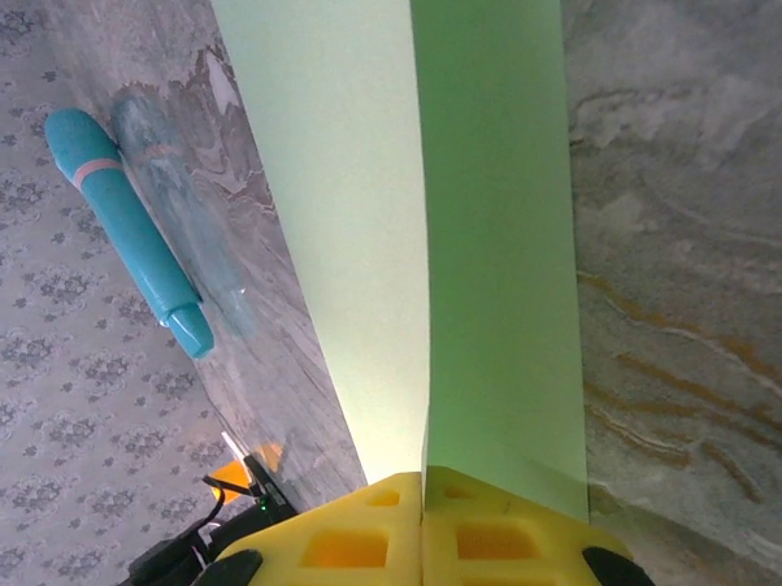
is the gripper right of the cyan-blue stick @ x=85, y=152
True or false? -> true
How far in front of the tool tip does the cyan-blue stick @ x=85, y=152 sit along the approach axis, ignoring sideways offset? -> Looks like 13.0 in.
